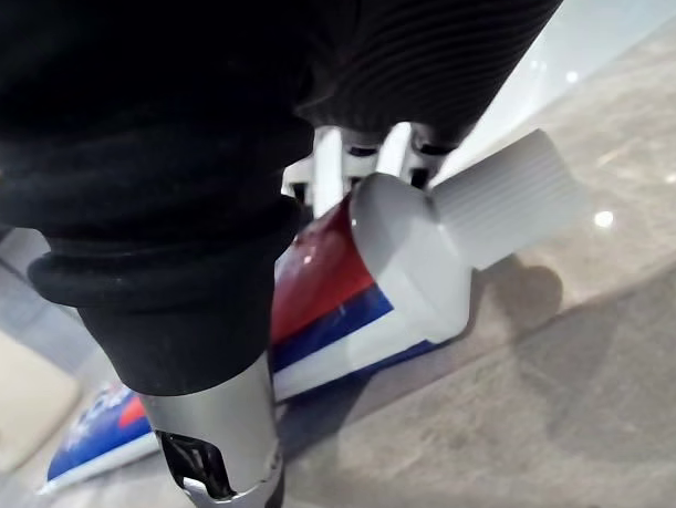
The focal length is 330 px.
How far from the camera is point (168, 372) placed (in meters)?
0.069

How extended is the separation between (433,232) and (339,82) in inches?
1.86

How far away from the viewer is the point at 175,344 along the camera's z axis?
6.6 cm

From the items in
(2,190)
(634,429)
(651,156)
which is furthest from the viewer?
(651,156)

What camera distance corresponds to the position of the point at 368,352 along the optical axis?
0.099m

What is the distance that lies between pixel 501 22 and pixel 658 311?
8.7cm

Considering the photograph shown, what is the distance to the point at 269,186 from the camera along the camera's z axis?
62 millimetres

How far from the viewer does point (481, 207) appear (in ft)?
0.309

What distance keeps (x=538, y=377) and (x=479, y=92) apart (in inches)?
3.11

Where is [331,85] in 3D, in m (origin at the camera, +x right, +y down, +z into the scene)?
(-0.001, -0.032, 0.065)

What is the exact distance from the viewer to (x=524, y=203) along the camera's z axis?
0.094 metres

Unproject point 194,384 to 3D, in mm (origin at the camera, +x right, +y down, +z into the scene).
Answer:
(-32, 29, 71)

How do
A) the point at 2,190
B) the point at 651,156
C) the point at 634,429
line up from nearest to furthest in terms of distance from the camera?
the point at 2,190, the point at 634,429, the point at 651,156

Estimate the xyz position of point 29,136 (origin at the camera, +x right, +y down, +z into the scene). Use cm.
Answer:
(-4.2, -1.6, 4.4)

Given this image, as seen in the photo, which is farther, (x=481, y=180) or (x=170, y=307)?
(x=481, y=180)

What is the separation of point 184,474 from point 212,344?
4.2 centimetres

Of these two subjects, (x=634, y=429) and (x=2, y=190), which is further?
(x=634, y=429)

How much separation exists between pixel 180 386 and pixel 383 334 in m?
0.056

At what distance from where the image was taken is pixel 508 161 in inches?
3.82

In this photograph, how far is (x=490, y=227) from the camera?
0.307 feet

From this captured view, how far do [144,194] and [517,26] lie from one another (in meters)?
0.073

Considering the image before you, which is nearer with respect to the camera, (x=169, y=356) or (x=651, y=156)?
(x=169, y=356)

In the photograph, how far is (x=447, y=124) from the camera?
9.2 centimetres
